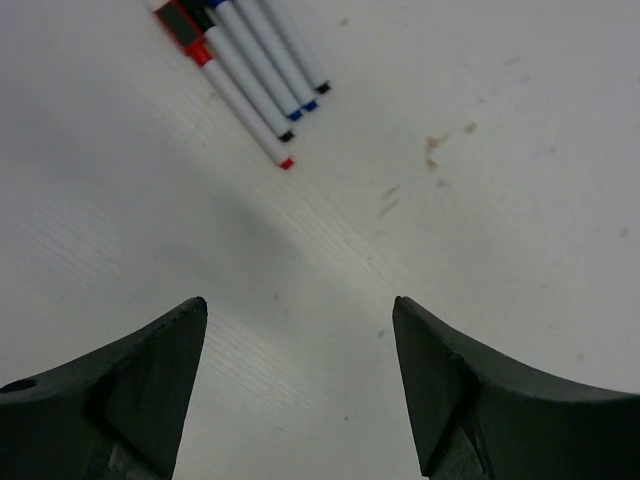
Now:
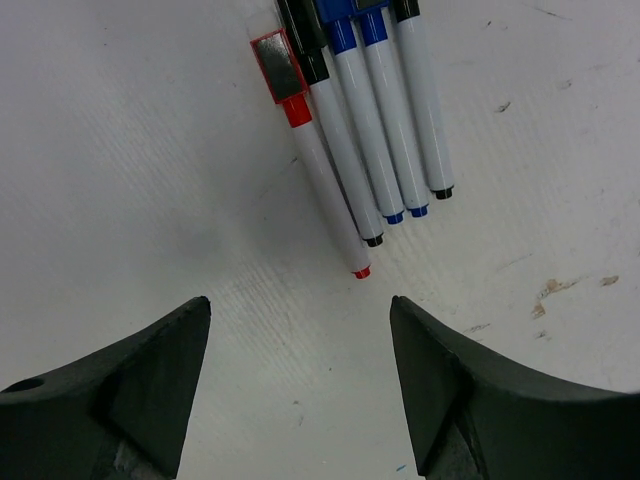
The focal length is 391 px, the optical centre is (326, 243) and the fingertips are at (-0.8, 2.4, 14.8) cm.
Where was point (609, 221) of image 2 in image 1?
[449, 83]
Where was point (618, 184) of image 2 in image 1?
[444, 56]
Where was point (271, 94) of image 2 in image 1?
[178, 50]
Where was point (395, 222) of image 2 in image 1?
[297, 118]
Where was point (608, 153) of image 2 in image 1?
[427, 36]
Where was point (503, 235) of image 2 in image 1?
[380, 112]
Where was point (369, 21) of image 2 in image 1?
out of view
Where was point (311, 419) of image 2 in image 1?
[294, 308]
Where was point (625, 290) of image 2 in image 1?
[484, 132]
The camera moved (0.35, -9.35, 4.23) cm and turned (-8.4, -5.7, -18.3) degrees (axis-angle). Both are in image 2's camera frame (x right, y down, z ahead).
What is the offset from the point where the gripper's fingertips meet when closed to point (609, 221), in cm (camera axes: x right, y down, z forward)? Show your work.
In image 1: (449, 83)
Lens distortion: small
Without the rotation = (449, 83) rotated by (8.4, 5.7, 18.3) degrees = (563, 64)
Disparity in y = 64 - 221 = -157 px
Pixels from centre = 64 - 243 = -179 px
Depth = (focal length × move down - pixels from centre × move ahead) / disparity = (391 × (-9.35) - (-179) × 4.23) / (-157) = (-3655.85 - (-757.17)) / (-157) = -2898.68 / (-157) = 18.5 cm
Right of the camera ≈ 13.6 cm
Down from the camera ≈ -1.0 cm
From the fingertips = (right, down, depth) - fingertips = (13.6, -1.0, 18.5) - (-0.8, 2.4, 14.8) = (14.4, -3.4, 3.7) cm
Is that point where the fingertips would close? no
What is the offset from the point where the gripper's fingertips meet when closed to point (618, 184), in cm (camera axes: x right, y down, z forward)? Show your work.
In image 1: (444, 56)
Lens distortion: small
Without the rotation = (444, 56) rotated by (8.4, 5.7, 18.3) degrees = (569, 31)
Disparity in y = 31 - 184 = -153 px
Pixels from centre = 31 - 243 = -212 px
Depth = (focal length × move down - pixels from centre × move ahead) / disparity = (391 × (-9.35) - (-212) × 4.23) / (-153) = (-3655.85 - (-896.76)) / (-153) = -2759.09 / (-153) = 18.0 cm
Right of the camera ≈ 13.6 cm
Down from the camera ≈ -2.7 cm
From the fingertips = (right, down, depth) - fingertips = (13.6, -2.7, 18.0) - (-0.8, 2.4, 14.8) = (14.4, -5.1, 3.2) cm
Is that point where the fingertips would close? no
